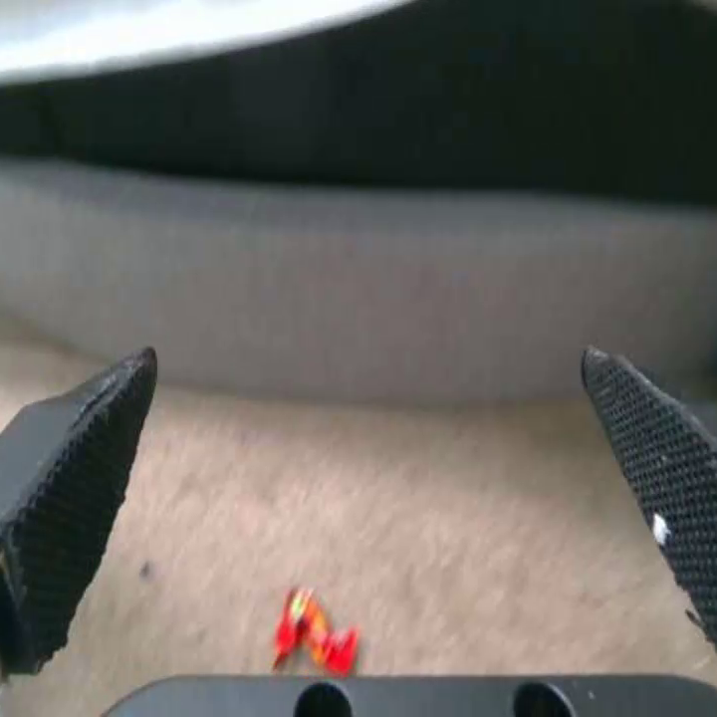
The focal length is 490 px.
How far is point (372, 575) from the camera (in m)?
0.46
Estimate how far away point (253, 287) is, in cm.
45.4
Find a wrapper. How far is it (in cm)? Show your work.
Position in the image: (313, 636)
Endpoints: (277, 626), (359, 637)
Apparent span = √((359 − 277)² + (637 − 626)²) = 83 px
Real span ≈ 7.3 cm
Depth = focal length × real span / apparent span = 490 × 7.3 / 83 = 43.1 cm
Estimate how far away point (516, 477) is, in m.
0.51
